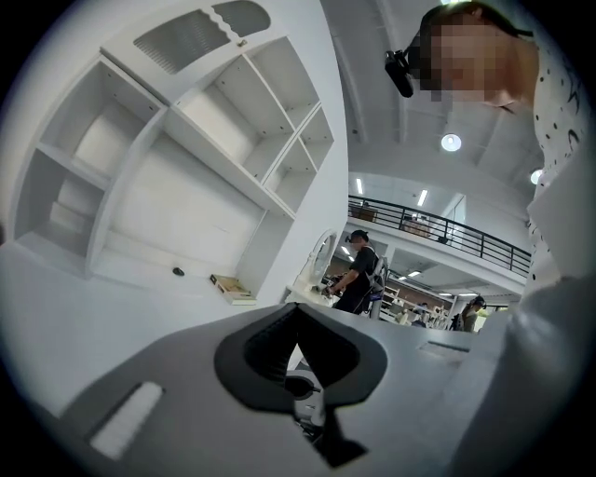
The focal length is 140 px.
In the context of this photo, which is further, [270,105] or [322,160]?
[322,160]

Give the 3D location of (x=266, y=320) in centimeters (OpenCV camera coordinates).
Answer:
(-1.9, 5.3, 7.9)

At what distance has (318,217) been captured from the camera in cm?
149.8

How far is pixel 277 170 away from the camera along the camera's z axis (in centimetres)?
84.8

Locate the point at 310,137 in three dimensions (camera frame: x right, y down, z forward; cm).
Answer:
(9.4, -69.0, 87.7)

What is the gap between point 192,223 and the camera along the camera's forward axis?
55.6 centimetres

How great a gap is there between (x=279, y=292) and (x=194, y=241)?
973mm

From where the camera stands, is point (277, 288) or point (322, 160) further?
point (277, 288)

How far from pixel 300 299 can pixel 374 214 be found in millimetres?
4037

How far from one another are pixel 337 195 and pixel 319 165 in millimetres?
1040

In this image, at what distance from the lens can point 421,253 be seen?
10.075 ft

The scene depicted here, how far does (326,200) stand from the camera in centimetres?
152.5

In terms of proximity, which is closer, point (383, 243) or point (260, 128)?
point (260, 128)

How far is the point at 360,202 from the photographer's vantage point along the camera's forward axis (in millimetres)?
4493

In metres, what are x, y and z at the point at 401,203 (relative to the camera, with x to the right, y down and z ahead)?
(3.926, -1.173, 4.513)

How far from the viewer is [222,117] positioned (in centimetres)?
48.3

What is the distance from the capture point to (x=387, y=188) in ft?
15.240

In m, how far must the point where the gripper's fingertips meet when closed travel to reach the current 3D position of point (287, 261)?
1.175

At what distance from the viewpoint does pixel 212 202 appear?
61.0 cm

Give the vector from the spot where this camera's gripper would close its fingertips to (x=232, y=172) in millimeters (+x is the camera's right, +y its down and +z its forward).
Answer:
(-259, -294, 381)

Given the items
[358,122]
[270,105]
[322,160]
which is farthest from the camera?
[358,122]

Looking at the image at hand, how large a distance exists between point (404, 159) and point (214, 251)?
563.6 cm

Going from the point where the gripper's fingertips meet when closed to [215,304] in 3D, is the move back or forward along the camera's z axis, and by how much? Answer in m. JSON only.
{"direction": "forward", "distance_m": 0.376}

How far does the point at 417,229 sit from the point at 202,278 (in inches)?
192.04

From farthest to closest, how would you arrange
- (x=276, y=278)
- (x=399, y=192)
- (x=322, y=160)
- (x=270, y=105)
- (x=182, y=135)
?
1. (x=399, y=192)
2. (x=276, y=278)
3. (x=322, y=160)
4. (x=270, y=105)
5. (x=182, y=135)

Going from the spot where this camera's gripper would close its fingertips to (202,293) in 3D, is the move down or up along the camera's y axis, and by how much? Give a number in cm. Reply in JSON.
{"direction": "down", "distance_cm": 19.4}

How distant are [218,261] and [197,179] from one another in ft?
1.442
